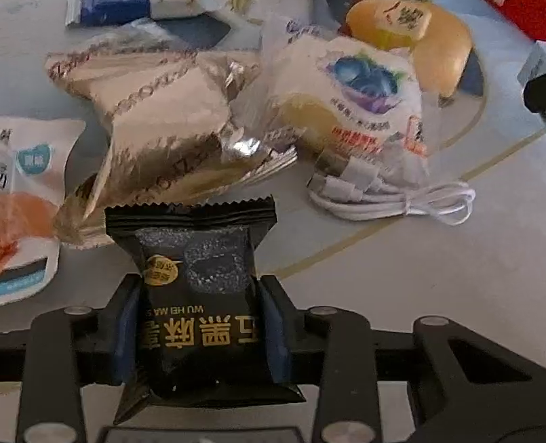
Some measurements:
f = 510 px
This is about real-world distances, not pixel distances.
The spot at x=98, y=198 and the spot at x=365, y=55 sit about 136 mm from each other.
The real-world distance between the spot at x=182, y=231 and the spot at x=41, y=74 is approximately 166 mm.
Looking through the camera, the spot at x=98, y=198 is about 171 mm away.
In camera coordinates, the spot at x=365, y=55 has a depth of 224 mm.
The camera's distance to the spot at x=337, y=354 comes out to 90 mm.
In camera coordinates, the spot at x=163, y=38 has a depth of 236 mm.
